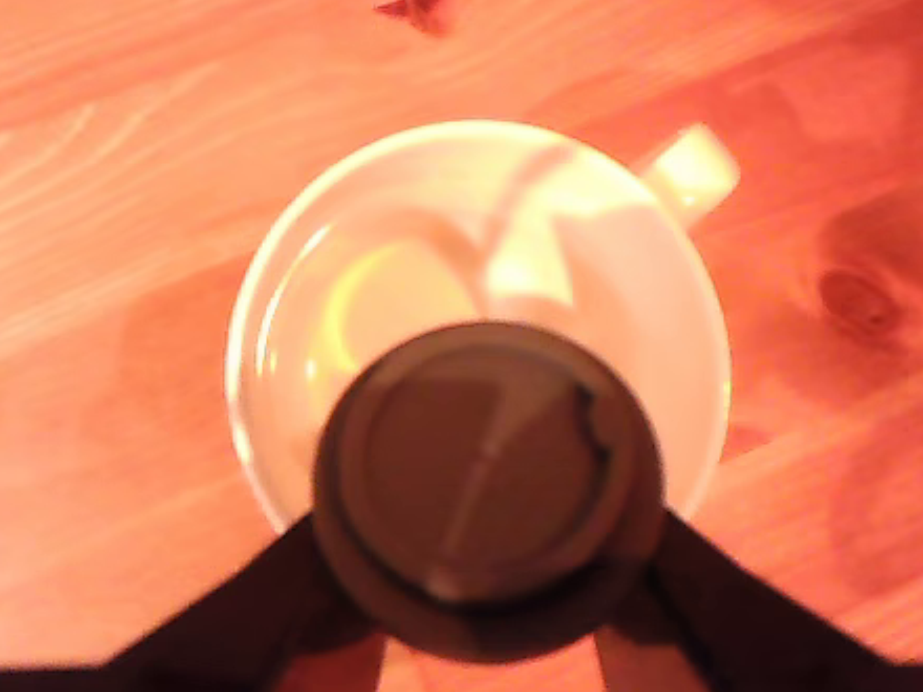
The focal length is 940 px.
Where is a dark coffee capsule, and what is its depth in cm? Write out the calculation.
Pixel: (485, 487)
Edge pixels: (383, 625), (590, 353)
Span in the image = sqrt((590 - 383)^2 + (625 - 353)^2) = 342 px
Physical span ≈ 3.4 cm
Distance from the camera = focal length * physical span / span in the image = 940 * 3.4 / 342 = 9.3 cm
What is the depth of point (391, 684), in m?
0.222
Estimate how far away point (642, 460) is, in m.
0.098
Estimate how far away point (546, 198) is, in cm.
17.2
